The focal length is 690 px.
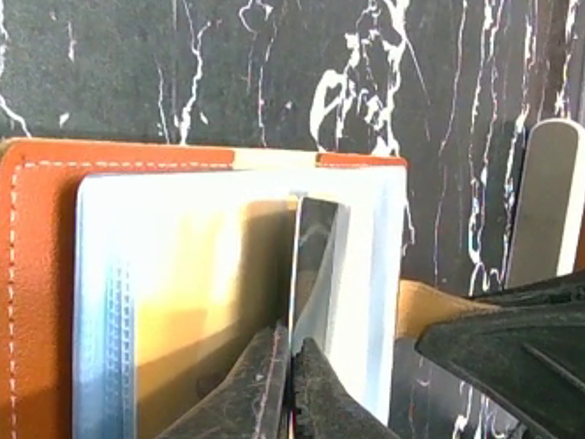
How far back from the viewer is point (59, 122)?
0.389 feet

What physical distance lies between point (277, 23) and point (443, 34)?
107 millimetres

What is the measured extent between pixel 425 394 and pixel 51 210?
221mm

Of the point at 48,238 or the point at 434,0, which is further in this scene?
the point at 434,0

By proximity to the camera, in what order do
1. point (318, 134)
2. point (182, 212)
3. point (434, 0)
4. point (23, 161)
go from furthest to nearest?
point (434, 0), point (318, 134), point (182, 212), point (23, 161)

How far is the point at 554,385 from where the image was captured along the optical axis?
23.6 centimetres

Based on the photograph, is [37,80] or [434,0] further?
[434,0]

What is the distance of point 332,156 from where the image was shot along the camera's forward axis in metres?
0.19

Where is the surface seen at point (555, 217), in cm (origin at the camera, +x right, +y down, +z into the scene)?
(13.8, -0.1, 36.0)

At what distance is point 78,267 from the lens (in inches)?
4.36

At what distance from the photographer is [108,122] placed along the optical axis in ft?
0.42

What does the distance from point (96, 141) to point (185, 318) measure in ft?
0.12

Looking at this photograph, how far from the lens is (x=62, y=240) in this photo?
0.363ft

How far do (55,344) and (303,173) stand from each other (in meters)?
0.08

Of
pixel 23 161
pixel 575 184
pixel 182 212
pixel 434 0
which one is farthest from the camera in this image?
pixel 575 184

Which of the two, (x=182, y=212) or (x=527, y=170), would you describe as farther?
(x=527, y=170)

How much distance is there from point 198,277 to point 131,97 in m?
0.04

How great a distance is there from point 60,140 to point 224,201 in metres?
0.04

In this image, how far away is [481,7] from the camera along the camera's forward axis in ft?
0.94

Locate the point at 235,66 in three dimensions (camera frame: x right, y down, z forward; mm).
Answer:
(-13, -34, 157)

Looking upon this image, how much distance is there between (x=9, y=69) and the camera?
0.360ft

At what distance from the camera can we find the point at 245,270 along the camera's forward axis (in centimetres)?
15.3

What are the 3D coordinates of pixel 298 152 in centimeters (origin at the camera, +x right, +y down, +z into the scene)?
(0.2, -1.6, 17.1)
